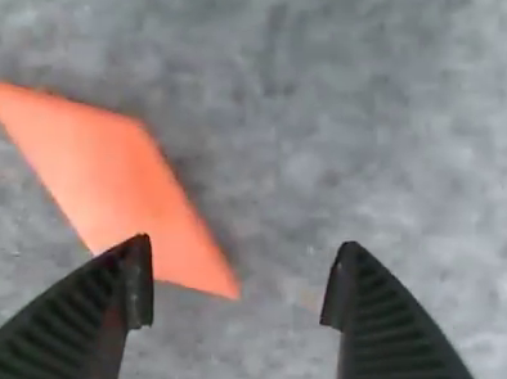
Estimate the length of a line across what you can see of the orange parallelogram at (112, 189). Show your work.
True size ≈ 2.9 cm
Endpoints: (68, 220), (162, 155)
Apparent size = √((162 − 68)² + (220 − 155)²) = 114 px
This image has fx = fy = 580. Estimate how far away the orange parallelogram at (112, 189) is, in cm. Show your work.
Depth = focal length × true size / apparent size = 580 × 2.9 / 114 = 14.8 cm
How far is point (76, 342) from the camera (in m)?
0.095
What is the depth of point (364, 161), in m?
0.142
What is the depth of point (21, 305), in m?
0.155
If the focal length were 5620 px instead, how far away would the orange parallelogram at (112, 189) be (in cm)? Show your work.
Depth = focal length × true size / apparent size = 5620 × 2.9 / 114 = 143.0 cm
